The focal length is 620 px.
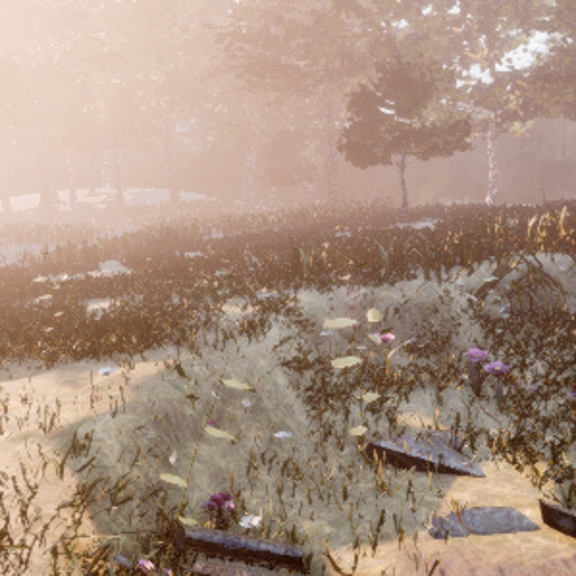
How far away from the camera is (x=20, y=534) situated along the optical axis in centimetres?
557

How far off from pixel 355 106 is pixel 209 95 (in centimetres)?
4158

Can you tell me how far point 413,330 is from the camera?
13397 millimetres

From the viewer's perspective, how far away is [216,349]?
982 cm

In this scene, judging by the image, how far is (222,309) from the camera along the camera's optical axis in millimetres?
13624

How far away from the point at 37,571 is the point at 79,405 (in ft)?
9.80

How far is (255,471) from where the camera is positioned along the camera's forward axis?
8366 mm

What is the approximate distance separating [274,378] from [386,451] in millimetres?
1995

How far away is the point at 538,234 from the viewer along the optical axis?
762 inches

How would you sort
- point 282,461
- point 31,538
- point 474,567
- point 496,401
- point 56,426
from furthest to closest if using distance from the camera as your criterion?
point 496,401
point 282,461
point 56,426
point 474,567
point 31,538

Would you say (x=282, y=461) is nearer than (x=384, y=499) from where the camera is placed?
No

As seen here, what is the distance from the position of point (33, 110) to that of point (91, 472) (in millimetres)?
51513

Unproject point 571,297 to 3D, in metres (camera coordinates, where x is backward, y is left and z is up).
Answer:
(-15.89, -6.63, -0.08)

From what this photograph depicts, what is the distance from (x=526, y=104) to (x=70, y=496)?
51.6 metres

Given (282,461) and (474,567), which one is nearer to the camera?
(474,567)

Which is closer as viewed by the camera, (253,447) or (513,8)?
(253,447)

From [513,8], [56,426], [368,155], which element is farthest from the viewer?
[513,8]

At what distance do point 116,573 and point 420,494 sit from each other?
3.65 meters

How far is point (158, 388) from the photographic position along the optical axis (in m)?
8.54

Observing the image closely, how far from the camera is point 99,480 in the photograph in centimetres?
605

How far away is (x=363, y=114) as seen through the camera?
3434cm

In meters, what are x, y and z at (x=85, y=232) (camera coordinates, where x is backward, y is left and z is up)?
(-45.69, 15.59, 4.32)

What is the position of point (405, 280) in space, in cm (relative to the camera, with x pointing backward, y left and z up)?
(-1555, -276, 29)
